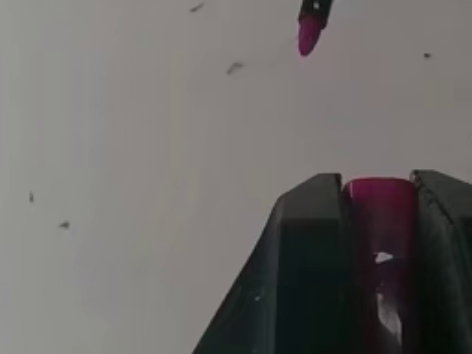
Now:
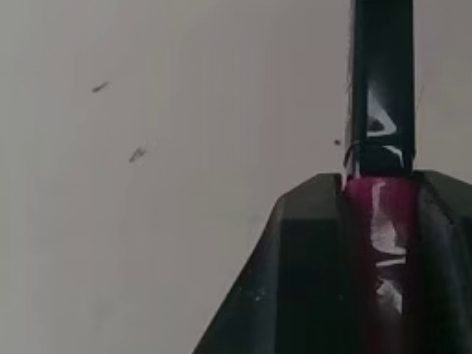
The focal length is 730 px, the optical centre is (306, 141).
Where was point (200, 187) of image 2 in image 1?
[287, 104]
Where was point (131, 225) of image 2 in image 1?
[223, 138]
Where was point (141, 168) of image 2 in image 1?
[231, 87]
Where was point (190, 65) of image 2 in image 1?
out of view
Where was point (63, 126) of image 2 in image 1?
[157, 49]
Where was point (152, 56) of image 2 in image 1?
out of view
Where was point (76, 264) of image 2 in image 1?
[172, 171]
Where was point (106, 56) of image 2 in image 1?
out of view
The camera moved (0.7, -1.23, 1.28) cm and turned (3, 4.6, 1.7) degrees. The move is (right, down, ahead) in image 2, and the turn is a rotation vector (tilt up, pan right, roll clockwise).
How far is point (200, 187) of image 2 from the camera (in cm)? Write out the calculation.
Same point in image 1: (287, 104)
Lens distortion: small
With the camera's turn undone = (287, 104) rotated by (-3, -4.6, -1.7) degrees = (228, 144)
Shift in y = 144 − 187 = -43 px
Pixels from centre = 144 − 141 = 3 px
Depth = (focal length × move down − pixels from centre × move ahead) ÷ shift = (730 × (-1.23) − 3 × 1.28) ÷ (-43) = (-897.9 − 3.84) ÷ (-43) = -901.74 ÷ (-43) = 21.0 cm
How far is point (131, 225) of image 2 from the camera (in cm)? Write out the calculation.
Same point in image 1: (223, 138)
Lens distortion: small
With the camera's turn undone = (223, 138) rotated by (-3, -4.6, -1.7) degrees = (163, 180)
Shift in y = 180 − 225 = -45 px
Pixels from centre = 180 − 141 = 39 px
Depth = (focal length × move down − pixels from centre × move ahead) ÷ shift = (730 × (-1.23) − 39 × 1.28) ÷ (-45) = (-897.9 − 49.92) ÷ (-45) = -947.82 ÷ (-45) = 21.1 cm
